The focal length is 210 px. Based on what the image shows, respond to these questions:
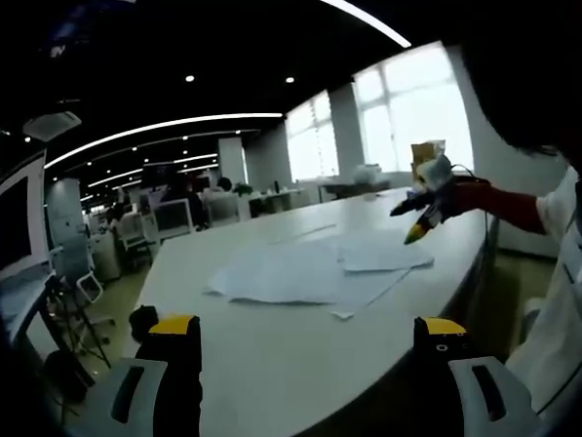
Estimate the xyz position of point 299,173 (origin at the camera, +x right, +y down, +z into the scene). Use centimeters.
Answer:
(20.8, -109.9, 490.3)

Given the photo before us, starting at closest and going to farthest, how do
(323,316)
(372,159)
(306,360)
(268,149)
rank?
(306,360), (323,316), (372,159), (268,149)

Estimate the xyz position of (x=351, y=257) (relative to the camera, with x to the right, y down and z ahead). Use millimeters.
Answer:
(149, 95, 488)

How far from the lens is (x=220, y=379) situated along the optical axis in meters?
0.18

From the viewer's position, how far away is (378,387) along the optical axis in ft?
0.48

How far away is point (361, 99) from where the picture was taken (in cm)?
283.5

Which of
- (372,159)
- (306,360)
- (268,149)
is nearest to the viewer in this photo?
(306,360)

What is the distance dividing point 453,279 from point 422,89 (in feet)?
9.19

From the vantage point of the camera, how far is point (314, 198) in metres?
4.43

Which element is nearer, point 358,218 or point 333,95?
point 358,218

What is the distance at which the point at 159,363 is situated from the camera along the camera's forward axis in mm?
190

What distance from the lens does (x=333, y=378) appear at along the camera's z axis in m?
0.17

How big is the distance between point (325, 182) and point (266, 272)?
3.51m

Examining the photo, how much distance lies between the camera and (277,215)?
1.28m

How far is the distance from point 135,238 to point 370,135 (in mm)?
4252

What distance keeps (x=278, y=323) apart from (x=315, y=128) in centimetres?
430.8

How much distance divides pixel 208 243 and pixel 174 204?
1460 millimetres

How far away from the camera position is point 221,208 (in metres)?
2.55

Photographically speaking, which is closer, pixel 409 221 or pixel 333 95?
pixel 409 221

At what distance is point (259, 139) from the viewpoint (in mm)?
6030

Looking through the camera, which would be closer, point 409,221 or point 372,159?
point 409,221

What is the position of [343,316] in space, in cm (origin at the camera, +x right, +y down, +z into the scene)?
(7.7, 14.7, 27.6)

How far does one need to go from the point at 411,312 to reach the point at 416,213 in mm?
737
